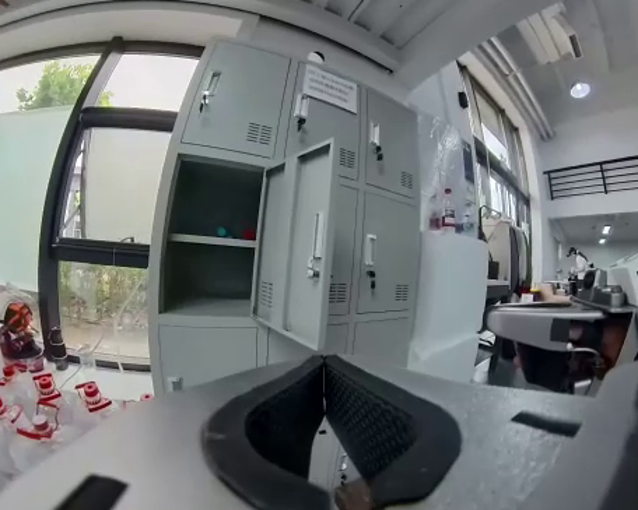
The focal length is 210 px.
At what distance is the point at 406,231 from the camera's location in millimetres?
787

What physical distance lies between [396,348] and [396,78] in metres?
2.01

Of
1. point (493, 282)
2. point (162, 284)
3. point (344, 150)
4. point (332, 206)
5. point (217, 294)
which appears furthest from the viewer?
point (493, 282)

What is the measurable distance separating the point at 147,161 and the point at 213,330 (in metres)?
1.24

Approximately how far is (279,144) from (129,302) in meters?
1.29

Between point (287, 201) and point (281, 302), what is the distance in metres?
0.23

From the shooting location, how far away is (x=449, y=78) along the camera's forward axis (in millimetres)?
1793

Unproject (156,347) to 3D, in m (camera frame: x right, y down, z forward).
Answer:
(-0.423, 0.241, 0.443)

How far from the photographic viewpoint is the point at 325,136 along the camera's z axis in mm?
642

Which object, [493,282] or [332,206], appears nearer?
[332,206]

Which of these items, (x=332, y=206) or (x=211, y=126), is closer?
(x=332, y=206)

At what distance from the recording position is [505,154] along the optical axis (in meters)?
3.06

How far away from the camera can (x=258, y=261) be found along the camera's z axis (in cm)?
55.9

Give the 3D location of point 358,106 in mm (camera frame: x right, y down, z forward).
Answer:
(152, -566, 701)

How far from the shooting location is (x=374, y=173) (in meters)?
0.72

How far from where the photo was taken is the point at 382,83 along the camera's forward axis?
1354 millimetres

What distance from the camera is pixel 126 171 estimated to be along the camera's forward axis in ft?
3.27
